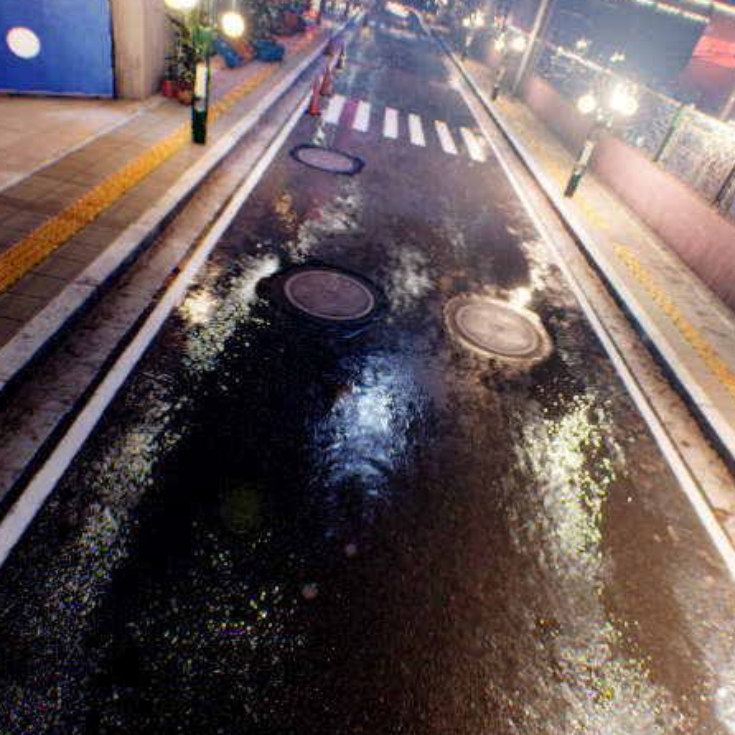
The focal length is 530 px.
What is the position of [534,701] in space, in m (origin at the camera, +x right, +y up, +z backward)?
(0.98, -1.92, -3.14)

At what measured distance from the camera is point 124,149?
304 inches

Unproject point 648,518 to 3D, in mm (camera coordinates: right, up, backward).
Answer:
(2400, -1265, -4424)

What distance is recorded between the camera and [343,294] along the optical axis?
6243mm

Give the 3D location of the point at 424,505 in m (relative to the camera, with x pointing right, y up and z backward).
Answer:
(0.45, -1.03, -4.08)

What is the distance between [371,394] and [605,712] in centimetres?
286

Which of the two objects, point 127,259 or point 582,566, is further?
point 127,259

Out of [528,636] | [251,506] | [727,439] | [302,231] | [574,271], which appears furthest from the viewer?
[574,271]

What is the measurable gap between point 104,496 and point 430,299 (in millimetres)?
4250

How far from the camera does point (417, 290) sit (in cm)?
669

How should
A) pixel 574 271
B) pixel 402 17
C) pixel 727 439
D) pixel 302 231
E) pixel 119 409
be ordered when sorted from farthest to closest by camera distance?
1. pixel 402 17
2. pixel 574 271
3. pixel 302 231
4. pixel 727 439
5. pixel 119 409

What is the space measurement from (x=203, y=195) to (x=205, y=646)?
242 inches

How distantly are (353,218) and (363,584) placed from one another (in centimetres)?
589

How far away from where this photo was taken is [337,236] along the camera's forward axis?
7441 millimetres

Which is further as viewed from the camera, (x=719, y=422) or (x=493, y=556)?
(x=719, y=422)

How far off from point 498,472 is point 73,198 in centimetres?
562

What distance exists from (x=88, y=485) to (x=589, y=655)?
3428mm

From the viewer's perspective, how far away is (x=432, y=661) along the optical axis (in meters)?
3.21

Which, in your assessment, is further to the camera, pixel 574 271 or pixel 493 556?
pixel 574 271

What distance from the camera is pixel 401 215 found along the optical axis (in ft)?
28.3

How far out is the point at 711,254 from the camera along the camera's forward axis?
838 cm

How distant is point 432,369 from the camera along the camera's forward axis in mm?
5437

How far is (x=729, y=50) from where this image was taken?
35203mm
